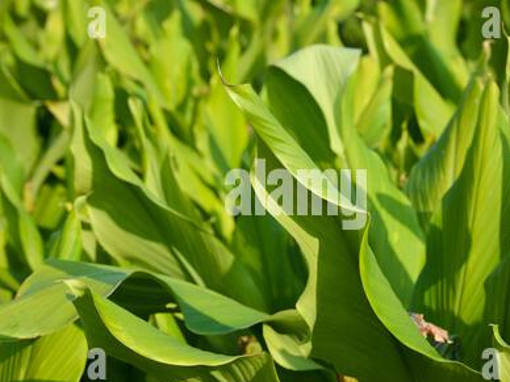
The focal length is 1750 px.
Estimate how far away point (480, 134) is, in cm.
171.4
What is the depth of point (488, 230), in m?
1.687
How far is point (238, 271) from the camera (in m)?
1.793
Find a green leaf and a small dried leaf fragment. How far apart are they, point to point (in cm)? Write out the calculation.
Green leaf: pixel (171, 353), depth: about 148.3 cm
Small dried leaf fragment: pixel (430, 330), depth: about 157.9 cm
Offset across the image: about 22.7 cm
Depth offset = 157.9 - 148.3 = 9.6 cm
Straight-line distance = sqrt(offset across the image^2 + depth offset^2) = sqrt(22.7^2 + 9.6^2) = 24.6 cm
